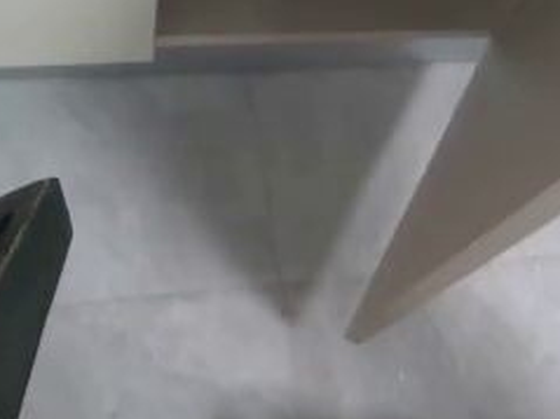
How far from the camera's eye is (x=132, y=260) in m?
0.82

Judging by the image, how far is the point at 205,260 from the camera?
0.84 meters

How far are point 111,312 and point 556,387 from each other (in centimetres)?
50.8

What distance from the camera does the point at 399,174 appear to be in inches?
36.11

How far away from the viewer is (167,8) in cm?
77.0

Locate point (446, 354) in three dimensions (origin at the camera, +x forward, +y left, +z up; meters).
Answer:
(0.846, -0.186, -0.164)

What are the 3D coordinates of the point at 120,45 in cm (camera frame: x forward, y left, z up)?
(74.6, 15.6, 16.0)

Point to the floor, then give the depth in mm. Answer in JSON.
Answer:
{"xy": [251, 342], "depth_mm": 813}

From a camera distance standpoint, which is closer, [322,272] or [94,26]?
[94,26]

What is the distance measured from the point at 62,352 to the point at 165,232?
0.17 m

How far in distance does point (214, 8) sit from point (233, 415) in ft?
1.38

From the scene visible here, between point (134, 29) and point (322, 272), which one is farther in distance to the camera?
point (322, 272)

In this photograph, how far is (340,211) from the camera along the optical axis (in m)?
0.89

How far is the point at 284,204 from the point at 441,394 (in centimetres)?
27.7

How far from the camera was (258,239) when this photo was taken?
857 mm

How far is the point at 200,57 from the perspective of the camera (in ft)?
2.89

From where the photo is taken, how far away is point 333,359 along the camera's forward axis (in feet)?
2.70
